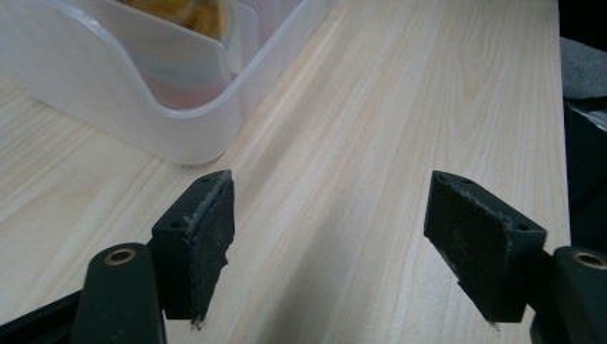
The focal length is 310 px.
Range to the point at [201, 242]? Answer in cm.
Depth: 7.2 cm.
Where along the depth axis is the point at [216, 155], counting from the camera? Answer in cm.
I'd say 16.2 cm.
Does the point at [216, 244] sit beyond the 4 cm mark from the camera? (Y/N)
Y
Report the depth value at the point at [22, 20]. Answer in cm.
I'd estimate 10.2 cm.
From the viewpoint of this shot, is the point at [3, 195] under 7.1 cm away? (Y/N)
N
